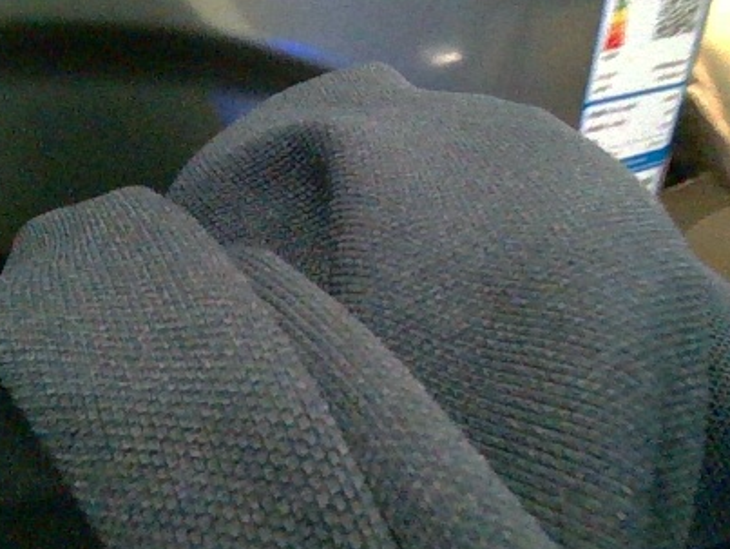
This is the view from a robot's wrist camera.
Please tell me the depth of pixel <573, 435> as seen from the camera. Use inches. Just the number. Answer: 2.5
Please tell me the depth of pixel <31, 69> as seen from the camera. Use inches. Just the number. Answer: 6.3
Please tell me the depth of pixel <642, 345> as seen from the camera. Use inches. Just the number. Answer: 2.6
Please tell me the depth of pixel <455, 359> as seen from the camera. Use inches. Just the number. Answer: 2.6
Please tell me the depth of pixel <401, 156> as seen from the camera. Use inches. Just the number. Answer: 3.2
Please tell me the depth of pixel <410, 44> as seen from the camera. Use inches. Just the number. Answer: 8.8
